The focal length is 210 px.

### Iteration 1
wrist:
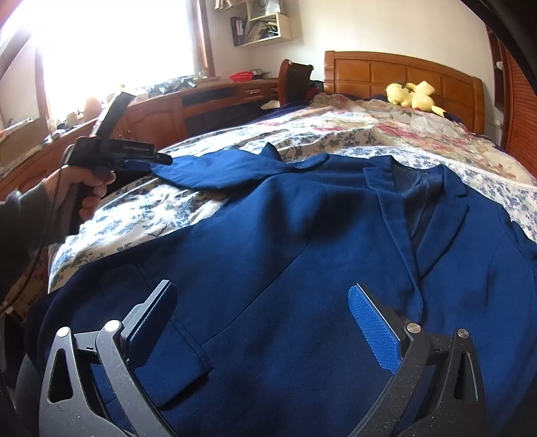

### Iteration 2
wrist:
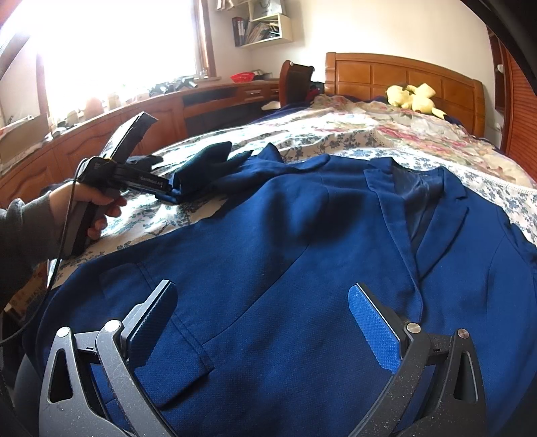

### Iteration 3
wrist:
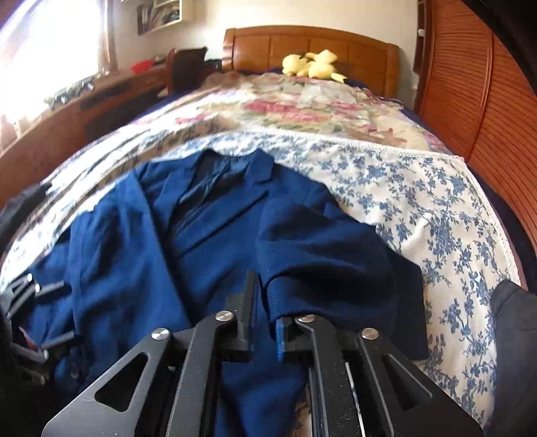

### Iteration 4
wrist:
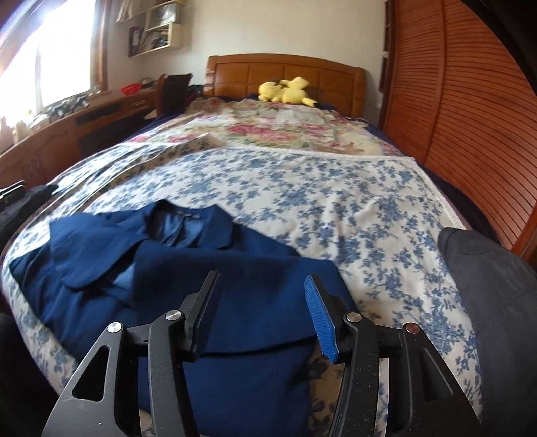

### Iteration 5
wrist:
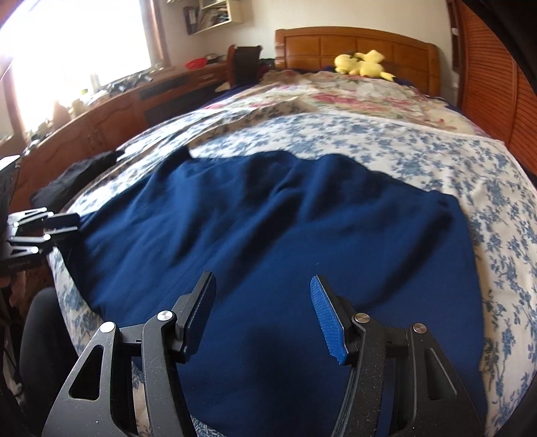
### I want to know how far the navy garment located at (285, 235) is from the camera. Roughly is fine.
19 centimetres

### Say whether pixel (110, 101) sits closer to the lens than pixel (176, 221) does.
no

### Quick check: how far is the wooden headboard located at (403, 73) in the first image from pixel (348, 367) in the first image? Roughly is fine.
185 centimetres

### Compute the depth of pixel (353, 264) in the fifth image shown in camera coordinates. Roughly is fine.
16 centimetres

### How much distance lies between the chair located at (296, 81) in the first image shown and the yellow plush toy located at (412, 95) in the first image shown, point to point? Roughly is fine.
84 centimetres

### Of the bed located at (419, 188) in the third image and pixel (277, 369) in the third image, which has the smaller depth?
pixel (277, 369) in the third image

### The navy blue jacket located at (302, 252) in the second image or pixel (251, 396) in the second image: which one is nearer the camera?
pixel (251, 396) in the second image

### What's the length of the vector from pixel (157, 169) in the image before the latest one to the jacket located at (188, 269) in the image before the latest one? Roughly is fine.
47 centimetres

